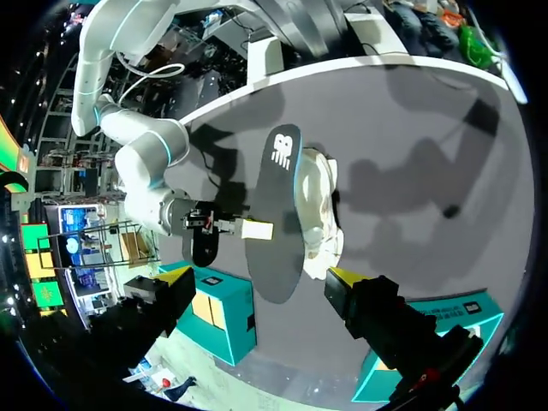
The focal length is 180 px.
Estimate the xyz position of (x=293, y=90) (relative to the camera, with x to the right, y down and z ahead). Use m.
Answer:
(0.076, -0.326, 0.444)

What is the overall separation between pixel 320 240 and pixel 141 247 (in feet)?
10.387

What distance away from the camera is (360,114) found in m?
0.359

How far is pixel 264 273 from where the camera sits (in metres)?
0.241

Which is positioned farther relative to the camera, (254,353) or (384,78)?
(254,353)

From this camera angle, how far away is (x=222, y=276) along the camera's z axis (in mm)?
559

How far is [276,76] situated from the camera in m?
0.471

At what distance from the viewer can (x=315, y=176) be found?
1.273 feet

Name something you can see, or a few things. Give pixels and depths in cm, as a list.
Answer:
- insole (274, 215): 24.3 cm

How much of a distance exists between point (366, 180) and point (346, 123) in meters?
0.145

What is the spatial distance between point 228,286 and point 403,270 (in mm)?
479

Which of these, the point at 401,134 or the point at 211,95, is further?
the point at 211,95

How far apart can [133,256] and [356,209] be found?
9.814ft

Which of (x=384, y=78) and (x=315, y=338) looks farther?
(x=315, y=338)

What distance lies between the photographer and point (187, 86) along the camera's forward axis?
193.7cm

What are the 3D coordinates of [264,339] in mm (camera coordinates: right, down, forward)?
(-9, 487, 519)

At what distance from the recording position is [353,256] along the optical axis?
1.255 feet

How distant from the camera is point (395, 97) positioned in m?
0.304
